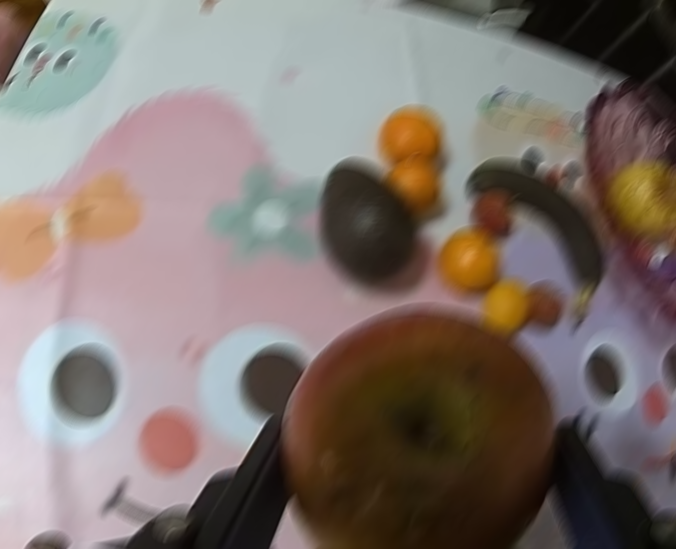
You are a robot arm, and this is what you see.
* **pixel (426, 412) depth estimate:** 8.5 cm
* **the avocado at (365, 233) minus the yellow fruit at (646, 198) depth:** -7.7 cm
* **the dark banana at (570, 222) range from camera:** 34.1 cm
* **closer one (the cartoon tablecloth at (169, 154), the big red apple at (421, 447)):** the big red apple
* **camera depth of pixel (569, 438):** 9.0 cm
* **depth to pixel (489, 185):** 33.7 cm
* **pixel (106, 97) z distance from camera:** 30.6 cm
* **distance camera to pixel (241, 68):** 34.4 cm
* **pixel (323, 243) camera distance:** 30.5 cm
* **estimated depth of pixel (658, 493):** 29.3 cm
